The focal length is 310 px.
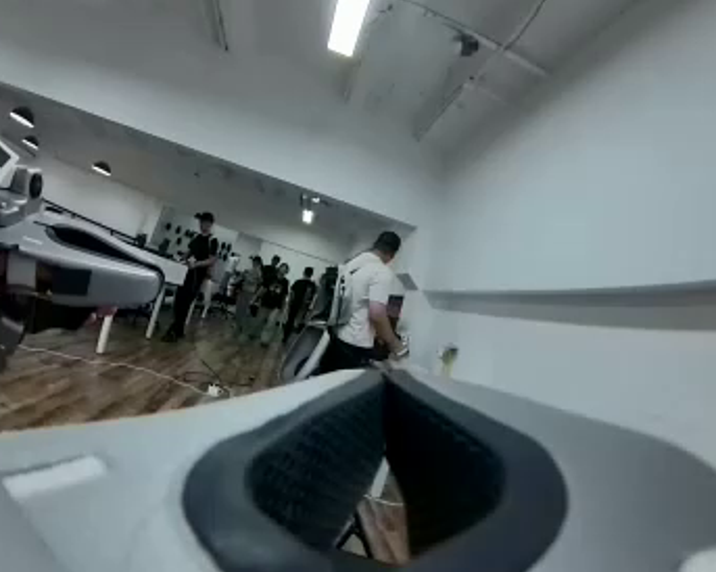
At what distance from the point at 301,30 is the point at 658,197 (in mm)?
3190

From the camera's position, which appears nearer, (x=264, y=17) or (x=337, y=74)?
(x=264, y=17)

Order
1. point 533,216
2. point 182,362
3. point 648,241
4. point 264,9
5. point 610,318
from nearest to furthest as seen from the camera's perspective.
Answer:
1. point 648,241
2. point 610,318
3. point 533,216
4. point 264,9
5. point 182,362

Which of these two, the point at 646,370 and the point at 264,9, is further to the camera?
the point at 264,9

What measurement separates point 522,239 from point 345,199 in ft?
6.32

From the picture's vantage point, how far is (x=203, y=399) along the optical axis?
2721 millimetres

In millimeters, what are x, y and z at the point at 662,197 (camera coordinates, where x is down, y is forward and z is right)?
(-298, 915, 1246)

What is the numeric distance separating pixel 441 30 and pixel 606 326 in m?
2.37

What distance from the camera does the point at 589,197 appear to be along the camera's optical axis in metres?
1.32

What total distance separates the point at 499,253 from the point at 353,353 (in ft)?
4.14

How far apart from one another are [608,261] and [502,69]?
5.682ft

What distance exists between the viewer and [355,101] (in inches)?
121.41

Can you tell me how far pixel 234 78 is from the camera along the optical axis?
2.91 metres

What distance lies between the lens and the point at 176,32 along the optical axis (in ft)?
8.87

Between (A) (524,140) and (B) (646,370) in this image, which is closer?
(B) (646,370)

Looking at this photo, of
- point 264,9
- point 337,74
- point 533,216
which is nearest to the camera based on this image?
point 533,216

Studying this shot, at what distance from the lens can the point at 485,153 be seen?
8.359 feet

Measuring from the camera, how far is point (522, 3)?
1.40 m

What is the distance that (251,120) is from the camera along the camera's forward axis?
2977 mm

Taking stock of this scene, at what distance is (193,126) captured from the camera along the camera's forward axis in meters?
2.85

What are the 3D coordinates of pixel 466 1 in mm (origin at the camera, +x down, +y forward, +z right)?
(-1962, 1542, 740)

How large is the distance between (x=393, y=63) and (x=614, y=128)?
6.859ft

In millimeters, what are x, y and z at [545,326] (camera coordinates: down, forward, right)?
(277, 1685, 1085)
